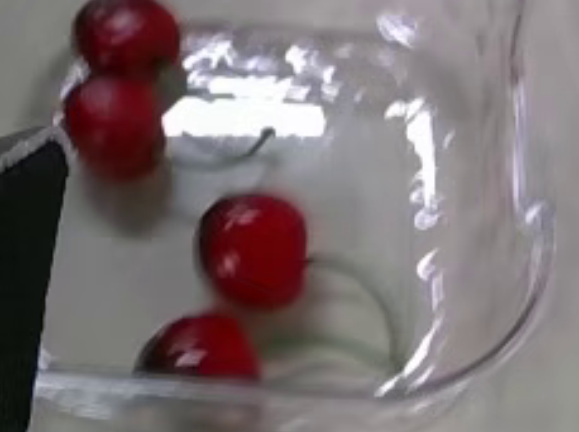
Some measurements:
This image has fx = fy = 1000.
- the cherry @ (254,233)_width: 29 millimeters
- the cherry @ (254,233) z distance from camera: 258 millimeters
